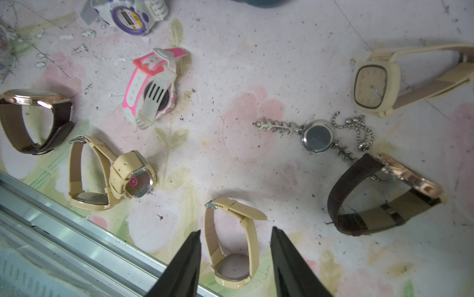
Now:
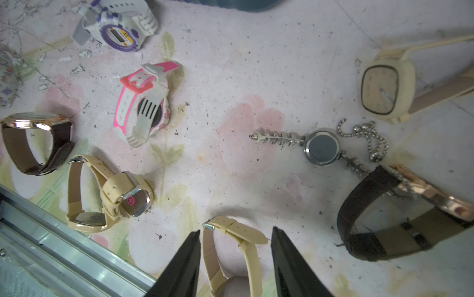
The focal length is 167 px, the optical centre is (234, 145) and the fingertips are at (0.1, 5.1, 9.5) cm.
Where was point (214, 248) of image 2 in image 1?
[214, 228]
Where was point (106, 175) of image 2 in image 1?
[108, 156]
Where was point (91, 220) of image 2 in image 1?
[93, 199]
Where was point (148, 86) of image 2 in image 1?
[159, 70]
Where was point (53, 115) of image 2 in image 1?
[53, 93]
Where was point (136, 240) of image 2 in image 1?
[137, 221]
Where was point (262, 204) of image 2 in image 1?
[261, 187]
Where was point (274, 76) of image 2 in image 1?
[277, 69]
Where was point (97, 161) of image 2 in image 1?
[99, 143]
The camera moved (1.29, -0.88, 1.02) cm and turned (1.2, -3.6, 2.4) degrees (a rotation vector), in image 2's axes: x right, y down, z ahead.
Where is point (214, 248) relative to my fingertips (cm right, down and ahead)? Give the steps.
Match in image 1: (214, 228)
Lens distortion: small
Corrected for the turn = (214, 228) rotated by (-1.2, 3.6, -2.4) degrees = (228, 233)
Disparity in y = 233 - 248 = -15 px
Pixels from centre = 233 - 145 = 88 px
Depth = (focal length × move down - pixels from centre × move ahead) / disparity = (167 × (-0.88) - 88 × 1.02) / (-15) = (-146.96 - 89.76) / (-15) = -236.72 / (-15) = 15.8 cm
Right of the camera ≈ -1.9 cm
Down from the camera ≈ 9.1 cm
Offset = (right, down, depth) - fingertips = (-1.9, 9.1, 15.8) - (0.1, 5.1, 9.5) = (-2.0, 4.0, 6.3) cm
Between the fingers? no
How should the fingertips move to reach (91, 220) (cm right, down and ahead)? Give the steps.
Match in image 1: (93, 199)
Lens distortion: small
Corrected for the turn = (93, 199) rotated by (-1.2, 3.6, -2.4) degrees = (111, 206)
Disparity in x = 111 - 91 = 20 px
Pixels from centre = 111 - 234 = -123 px
Depth = (focal length × move right - pixels from centre × move ahead) / disparity = (167 × 1.29 - (-123) × 1.02) / 20 = (215.43 - (-125.46)) / 20 = 340.89 / 20 = 17.0 cm
Right of the camera ≈ -14.6 cm
Down from the camera ≈ 7.1 cm
Offset = (right, down, depth) - fingertips = (-14.6, 7.1, 17.0) - (0.1, 5.1, 9.5) = (-14.7, 2.0, 7.5) cm
Between the fingers? no
